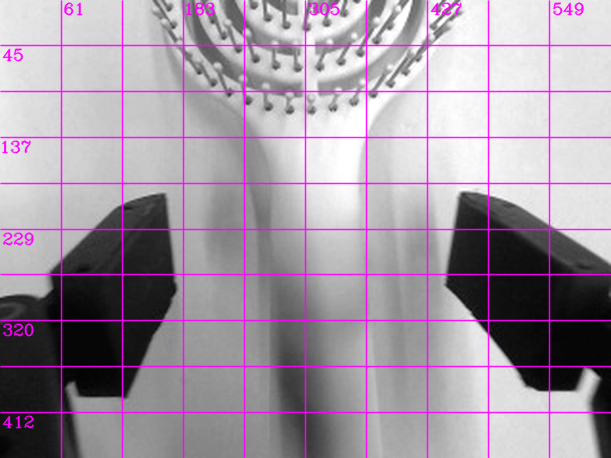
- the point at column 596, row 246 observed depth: 12.1 cm
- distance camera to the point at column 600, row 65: 11.8 cm
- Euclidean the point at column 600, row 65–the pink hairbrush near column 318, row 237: 9.6 cm
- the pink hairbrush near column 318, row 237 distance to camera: 8.7 cm
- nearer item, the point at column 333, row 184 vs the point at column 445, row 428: the point at column 333, row 184
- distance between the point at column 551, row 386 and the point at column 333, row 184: 5.4 cm
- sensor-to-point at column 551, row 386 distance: 7.4 cm
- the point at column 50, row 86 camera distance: 11.4 cm
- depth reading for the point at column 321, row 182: 8.7 cm
